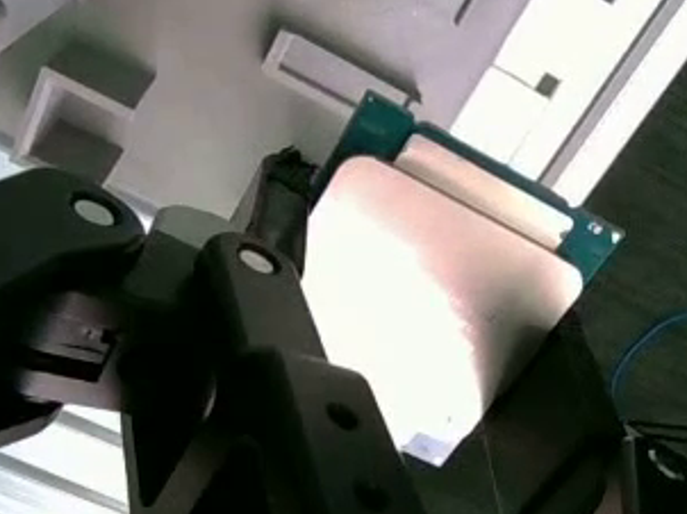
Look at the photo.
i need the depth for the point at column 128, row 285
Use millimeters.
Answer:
108 millimeters
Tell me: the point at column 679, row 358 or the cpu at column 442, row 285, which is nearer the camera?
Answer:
The cpu at column 442, row 285
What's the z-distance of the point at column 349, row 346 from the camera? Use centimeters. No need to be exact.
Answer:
15 centimeters
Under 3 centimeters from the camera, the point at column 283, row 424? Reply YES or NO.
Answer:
NO
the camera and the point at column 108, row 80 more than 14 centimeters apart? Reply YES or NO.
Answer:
YES
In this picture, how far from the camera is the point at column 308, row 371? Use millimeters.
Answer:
91 millimeters
